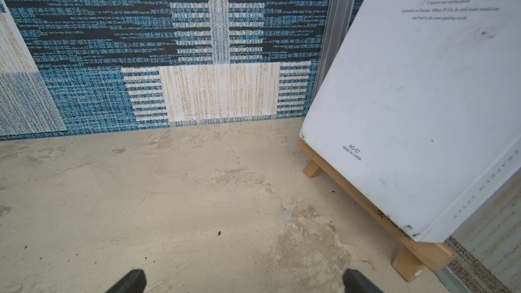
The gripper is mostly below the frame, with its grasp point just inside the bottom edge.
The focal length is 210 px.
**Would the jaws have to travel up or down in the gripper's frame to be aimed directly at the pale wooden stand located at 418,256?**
The gripper should go down.

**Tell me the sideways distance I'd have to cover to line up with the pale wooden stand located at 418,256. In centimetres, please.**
14.8 centimetres right, roughly.

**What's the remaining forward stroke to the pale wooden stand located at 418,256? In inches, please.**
The pale wooden stand located at 418,256: 2.5 inches.

